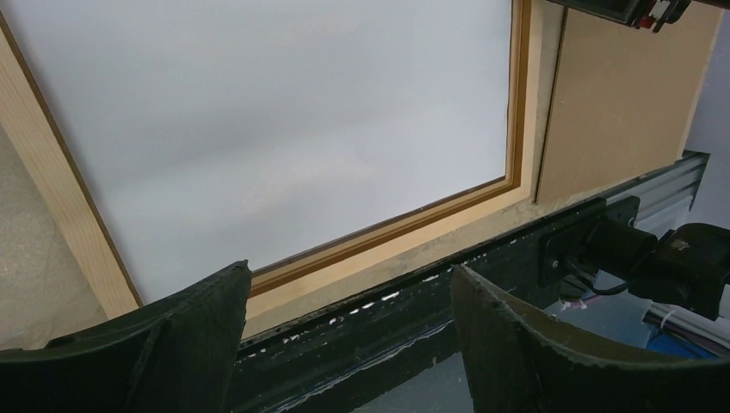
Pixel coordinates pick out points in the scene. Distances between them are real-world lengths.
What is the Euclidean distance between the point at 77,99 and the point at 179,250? About 9.4 centimeters apart.
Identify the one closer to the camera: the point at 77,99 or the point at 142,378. The nearer one is the point at 142,378.
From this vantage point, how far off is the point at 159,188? Roughly 20.4 centimeters.
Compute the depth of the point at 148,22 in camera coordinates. Its depth is about 17.8 centimeters.
